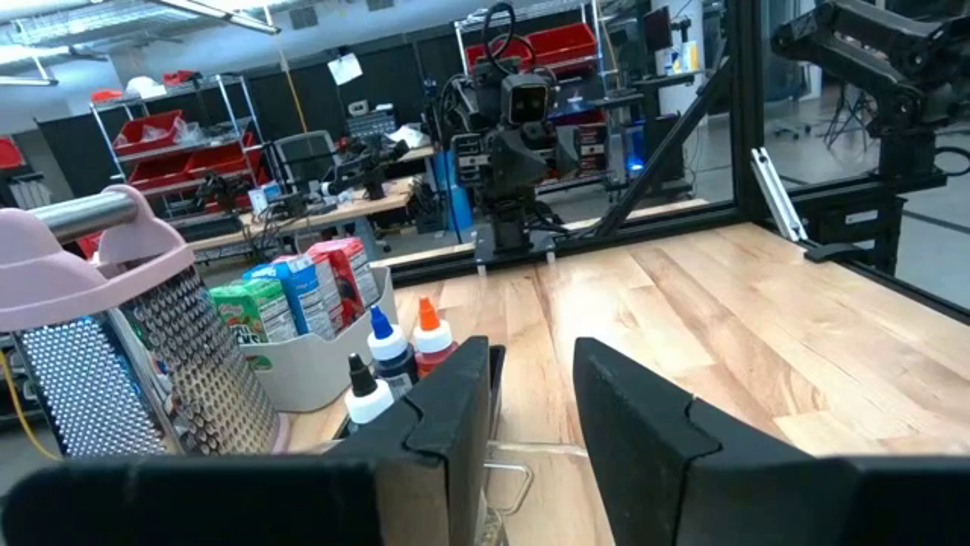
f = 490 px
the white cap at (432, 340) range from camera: 36.1 centimetres
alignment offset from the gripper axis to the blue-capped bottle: Left: 8.1 centimetres, then down: 13.3 centimetres
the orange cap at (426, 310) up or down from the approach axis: Down
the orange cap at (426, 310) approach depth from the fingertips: 23.7 centimetres
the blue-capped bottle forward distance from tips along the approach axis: 23.0 centimetres
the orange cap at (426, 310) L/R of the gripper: Left
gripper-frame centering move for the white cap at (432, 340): Left: 5.2 centimetres, then down: 11.1 centimetres
